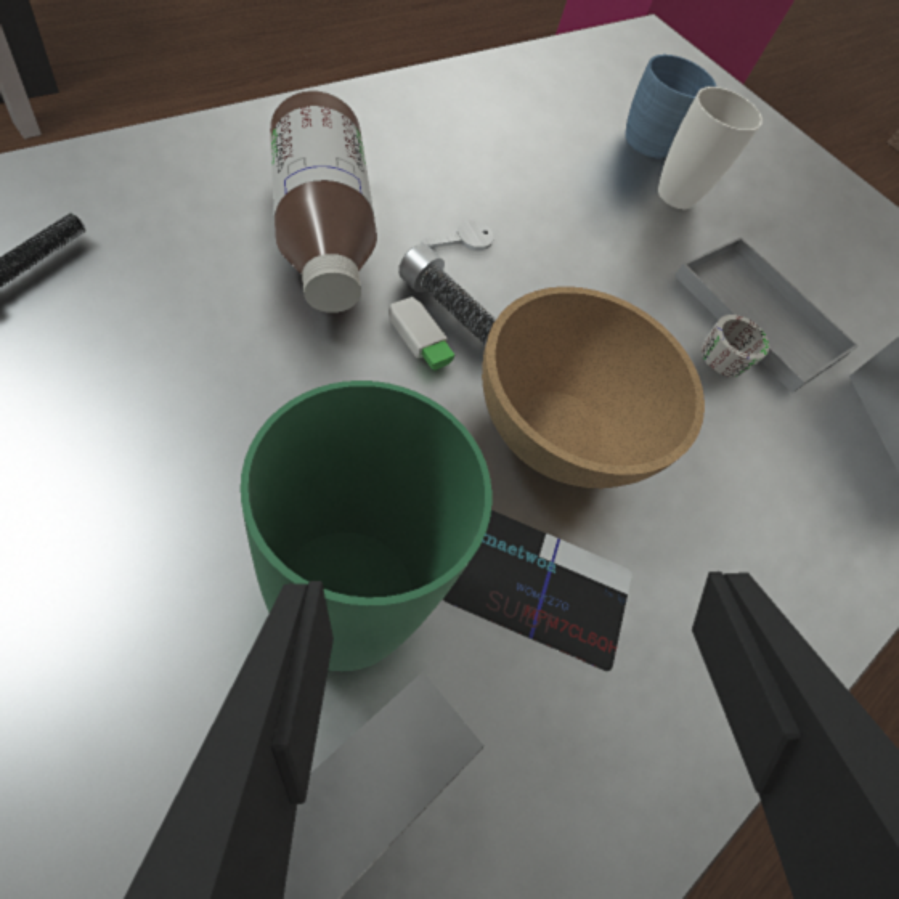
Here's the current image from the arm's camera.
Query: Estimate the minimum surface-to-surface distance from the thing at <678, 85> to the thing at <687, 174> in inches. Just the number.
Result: 0.6
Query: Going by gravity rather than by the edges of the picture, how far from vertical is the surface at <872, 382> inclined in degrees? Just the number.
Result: 0
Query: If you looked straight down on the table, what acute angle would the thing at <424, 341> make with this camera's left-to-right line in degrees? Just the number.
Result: 57
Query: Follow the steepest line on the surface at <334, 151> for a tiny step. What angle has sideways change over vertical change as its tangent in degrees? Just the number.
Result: 78
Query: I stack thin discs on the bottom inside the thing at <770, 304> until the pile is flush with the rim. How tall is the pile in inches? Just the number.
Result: 0.4
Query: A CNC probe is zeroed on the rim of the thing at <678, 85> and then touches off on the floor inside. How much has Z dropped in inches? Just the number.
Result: 2.1
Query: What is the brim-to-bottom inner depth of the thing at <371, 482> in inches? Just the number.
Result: 4.4
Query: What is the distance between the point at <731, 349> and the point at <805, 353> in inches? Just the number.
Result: 3.2
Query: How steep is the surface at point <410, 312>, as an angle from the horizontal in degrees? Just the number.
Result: 1
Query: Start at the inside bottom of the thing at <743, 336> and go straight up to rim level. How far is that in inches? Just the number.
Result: 0.7
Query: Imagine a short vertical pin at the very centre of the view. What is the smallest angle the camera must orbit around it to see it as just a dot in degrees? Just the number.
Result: 32
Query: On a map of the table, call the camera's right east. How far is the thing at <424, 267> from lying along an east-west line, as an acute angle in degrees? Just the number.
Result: 46
